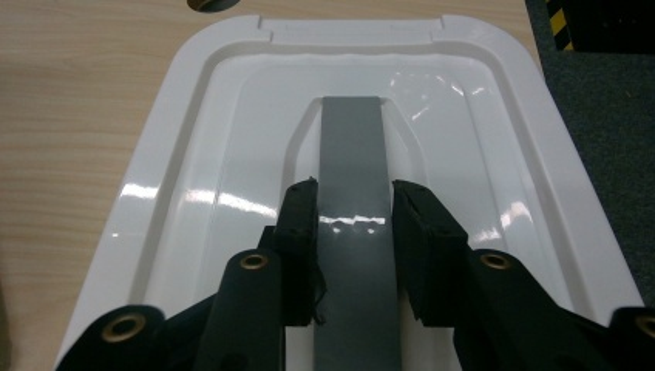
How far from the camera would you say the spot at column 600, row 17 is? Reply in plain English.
About 114.9cm.
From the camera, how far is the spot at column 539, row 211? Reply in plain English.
Depth: 14.5cm.
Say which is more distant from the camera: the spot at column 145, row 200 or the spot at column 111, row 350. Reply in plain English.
That would be the spot at column 145, row 200.
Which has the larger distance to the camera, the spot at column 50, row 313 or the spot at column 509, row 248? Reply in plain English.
The spot at column 50, row 313 is more distant.
